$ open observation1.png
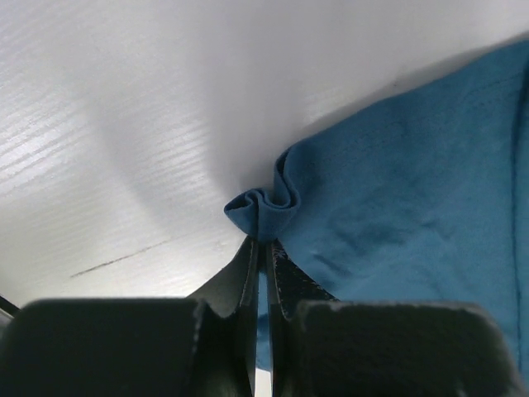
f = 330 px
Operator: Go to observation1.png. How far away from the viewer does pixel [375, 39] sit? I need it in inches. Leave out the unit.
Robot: 4.0
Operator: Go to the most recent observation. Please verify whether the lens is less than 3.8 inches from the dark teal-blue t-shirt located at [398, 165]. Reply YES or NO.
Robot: NO
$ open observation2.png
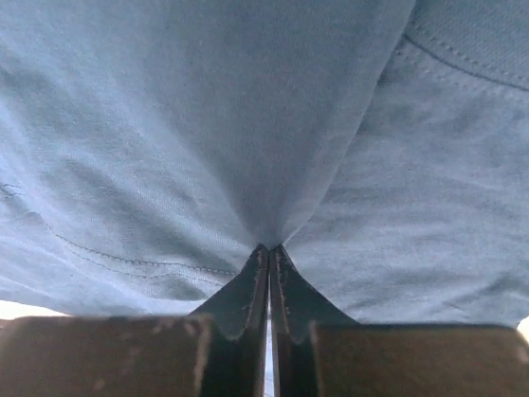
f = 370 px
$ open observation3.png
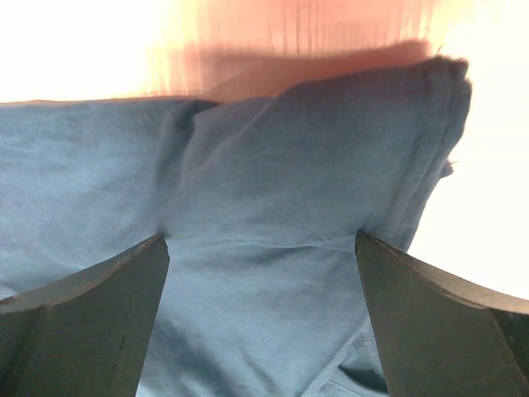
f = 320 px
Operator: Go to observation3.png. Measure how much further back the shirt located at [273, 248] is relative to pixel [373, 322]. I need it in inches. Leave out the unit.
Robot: 1.2
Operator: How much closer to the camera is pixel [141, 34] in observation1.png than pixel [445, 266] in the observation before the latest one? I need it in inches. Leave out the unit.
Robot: 1.4
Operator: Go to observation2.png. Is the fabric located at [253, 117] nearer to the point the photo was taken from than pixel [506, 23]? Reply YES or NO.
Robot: NO
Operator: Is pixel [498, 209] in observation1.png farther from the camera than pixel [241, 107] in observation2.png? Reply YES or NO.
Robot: YES
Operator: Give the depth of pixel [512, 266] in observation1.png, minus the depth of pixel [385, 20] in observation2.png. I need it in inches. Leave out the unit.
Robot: 3.5
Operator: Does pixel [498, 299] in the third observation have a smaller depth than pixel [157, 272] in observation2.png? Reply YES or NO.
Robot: YES
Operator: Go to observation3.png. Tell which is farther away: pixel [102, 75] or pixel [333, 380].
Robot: pixel [333, 380]
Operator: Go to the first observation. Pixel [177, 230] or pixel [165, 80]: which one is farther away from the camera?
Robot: pixel [177, 230]
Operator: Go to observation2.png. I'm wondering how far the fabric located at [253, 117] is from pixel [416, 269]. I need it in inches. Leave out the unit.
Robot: 3.4
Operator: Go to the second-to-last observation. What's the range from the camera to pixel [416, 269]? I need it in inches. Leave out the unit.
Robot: 5.5
